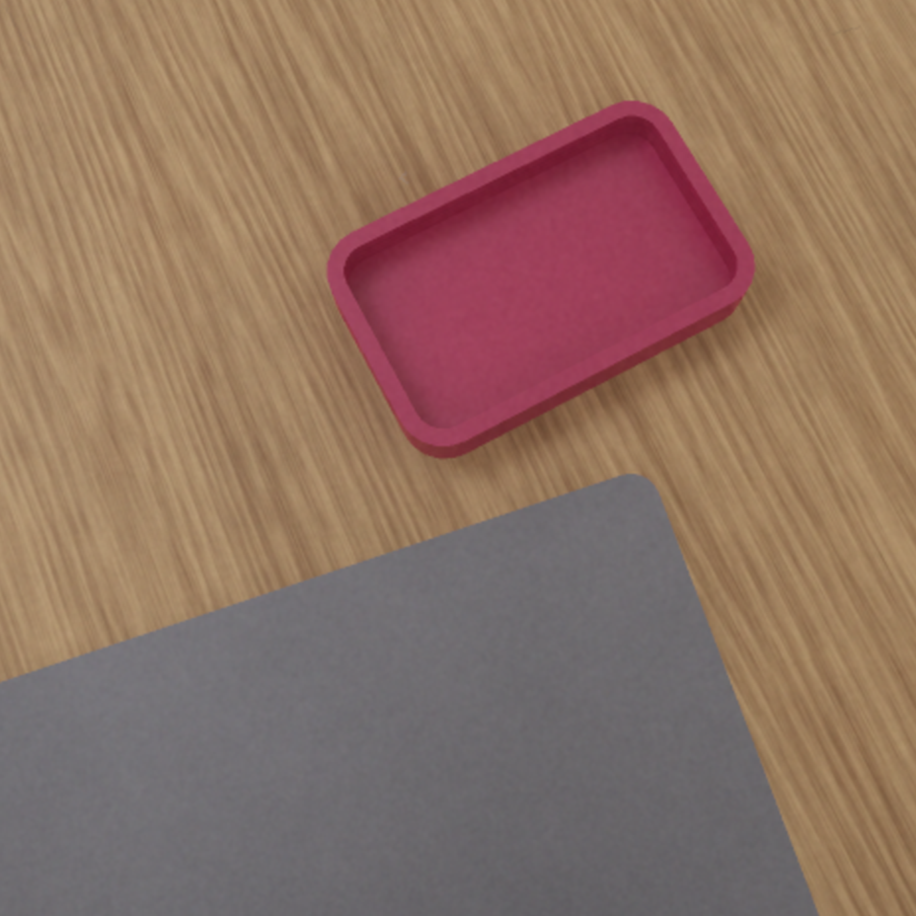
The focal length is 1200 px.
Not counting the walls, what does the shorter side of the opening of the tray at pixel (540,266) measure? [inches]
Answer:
2.4 inches
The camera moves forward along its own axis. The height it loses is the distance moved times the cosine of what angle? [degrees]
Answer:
13 degrees
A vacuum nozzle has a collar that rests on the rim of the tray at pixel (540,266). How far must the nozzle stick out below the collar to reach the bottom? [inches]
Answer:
0.4 inches
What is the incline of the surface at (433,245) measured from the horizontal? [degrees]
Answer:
0 degrees
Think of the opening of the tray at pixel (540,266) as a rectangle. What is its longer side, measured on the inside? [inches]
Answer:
4.0 inches
